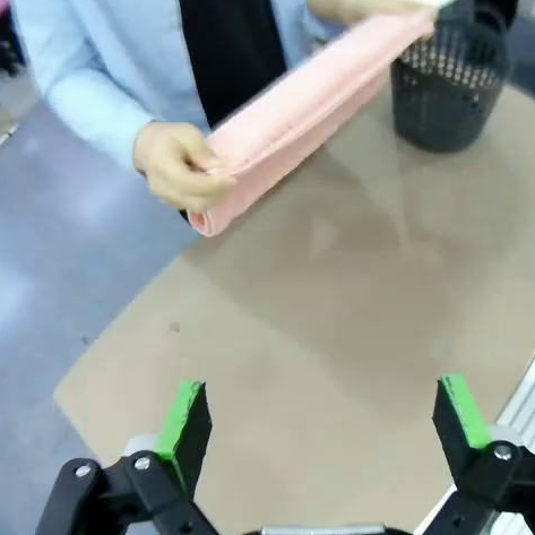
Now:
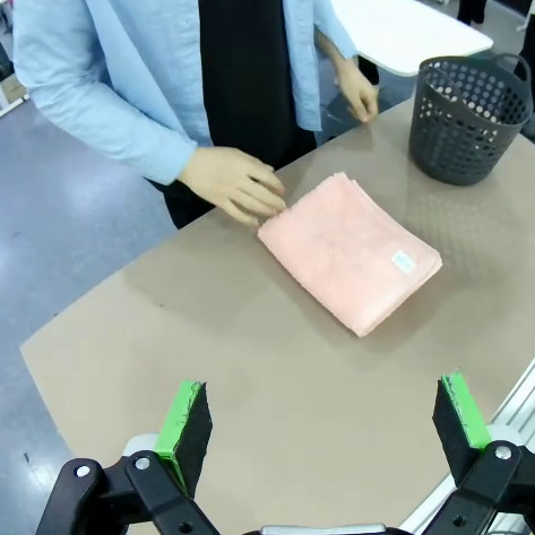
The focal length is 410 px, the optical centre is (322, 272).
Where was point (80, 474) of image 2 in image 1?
on the gripper
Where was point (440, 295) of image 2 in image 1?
[446, 272]
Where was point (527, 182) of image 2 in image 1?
[520, 136]
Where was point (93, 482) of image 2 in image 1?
on the gripper
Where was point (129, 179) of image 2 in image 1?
[127, 191]
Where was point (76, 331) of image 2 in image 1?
[98, 371]
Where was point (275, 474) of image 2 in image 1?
[308, 476]
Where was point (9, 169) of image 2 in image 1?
[8, 205]
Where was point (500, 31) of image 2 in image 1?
out of view
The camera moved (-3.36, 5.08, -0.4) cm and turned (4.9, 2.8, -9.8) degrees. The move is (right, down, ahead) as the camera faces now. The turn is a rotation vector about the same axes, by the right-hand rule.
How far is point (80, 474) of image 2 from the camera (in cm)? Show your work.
In image 1: it moves with the camera, so can't triangulate
Depth ~ 8.3 cm
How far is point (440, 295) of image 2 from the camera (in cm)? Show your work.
In image 1: (446, 272)
Lens distortion: small
Corrected for the turn = (446, 272) rotated by (-4.9, -2.8, 9.8) degrees = (420, 326)
Disparity in y = 326 - 295 = 31 px
Pixels from centre = 326 - 272 = 54 px
Depth = (focal length * move down - pixels from centre * move ahead) / disparity = (410 * 5.08 - 54 * (-0.4)) / 31 = (2082.8 - (-21.6)) / 31 = 2104.4 / 31 = 67.9 cm
